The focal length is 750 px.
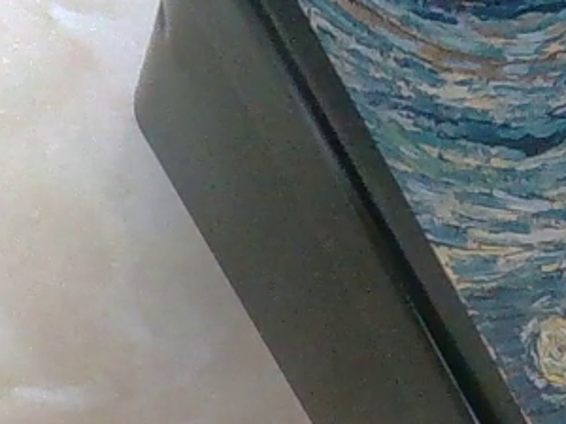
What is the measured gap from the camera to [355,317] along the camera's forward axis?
11.0 centimetres

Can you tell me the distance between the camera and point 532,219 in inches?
4.18

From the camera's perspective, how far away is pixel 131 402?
15.2 centimetres

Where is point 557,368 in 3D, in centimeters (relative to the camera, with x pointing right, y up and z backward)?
(3.5, -2.0, -8.9)

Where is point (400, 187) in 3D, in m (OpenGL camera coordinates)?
(0.016, 0.003, -0.103)

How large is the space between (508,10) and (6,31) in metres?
0.101

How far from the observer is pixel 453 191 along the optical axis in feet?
0.341

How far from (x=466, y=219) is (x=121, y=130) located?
85mm

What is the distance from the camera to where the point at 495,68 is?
0.355ft

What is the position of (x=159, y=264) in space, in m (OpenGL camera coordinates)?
(-0.026, -0.011, -0.159)

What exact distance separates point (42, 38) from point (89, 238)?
0.138ft

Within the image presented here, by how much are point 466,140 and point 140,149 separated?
7.9 centimetres

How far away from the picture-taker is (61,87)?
0.523 feet

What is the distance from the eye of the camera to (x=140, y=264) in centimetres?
15.8

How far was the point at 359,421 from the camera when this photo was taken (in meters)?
0.129

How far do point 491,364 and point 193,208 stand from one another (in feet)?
0.278

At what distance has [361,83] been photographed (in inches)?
4.09
